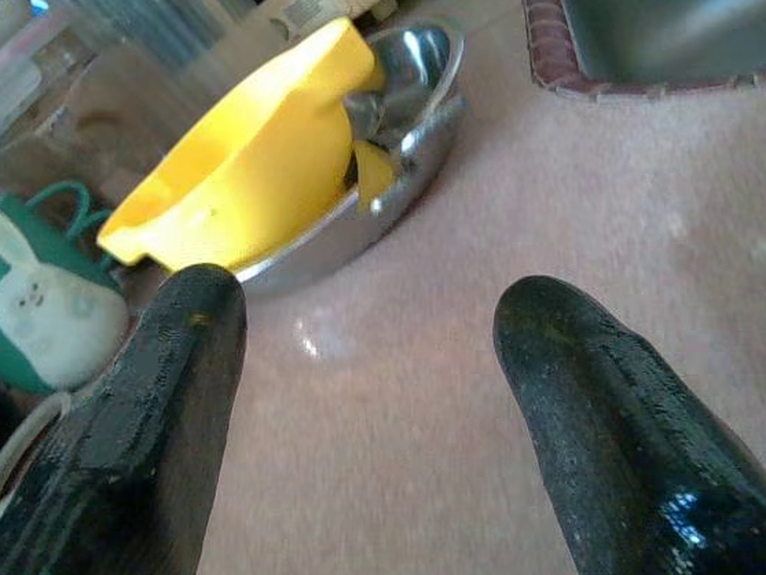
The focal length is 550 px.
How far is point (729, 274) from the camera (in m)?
0.109
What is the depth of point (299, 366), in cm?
18.4
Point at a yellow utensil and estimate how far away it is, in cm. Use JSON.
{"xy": [253, 175], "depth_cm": 19.0}
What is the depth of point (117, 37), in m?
0.317
